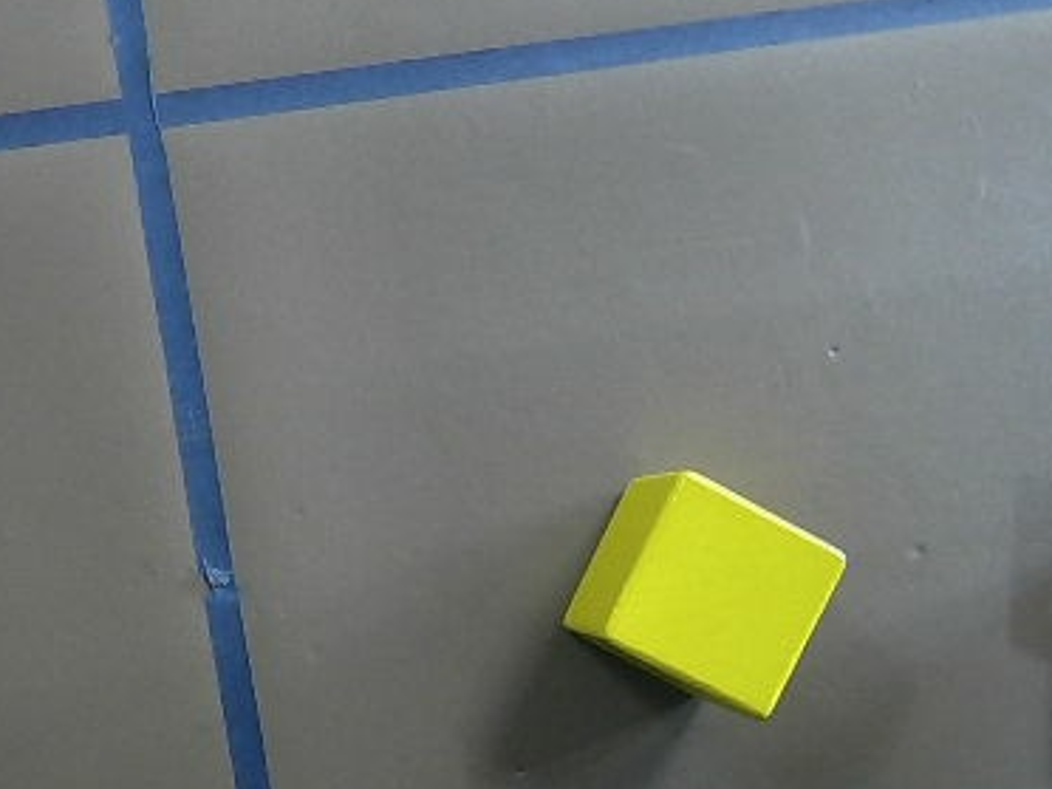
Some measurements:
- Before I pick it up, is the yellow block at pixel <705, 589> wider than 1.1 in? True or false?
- True
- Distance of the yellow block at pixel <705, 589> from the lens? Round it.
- 33 cm
